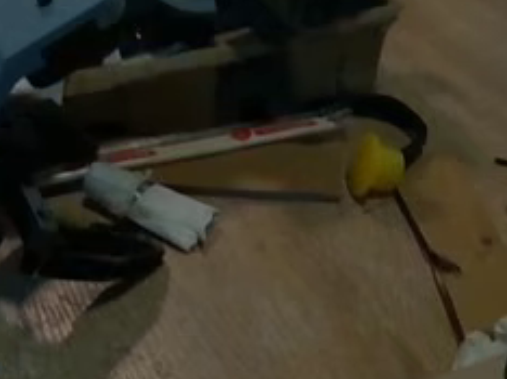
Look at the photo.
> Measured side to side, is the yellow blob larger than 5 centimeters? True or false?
False
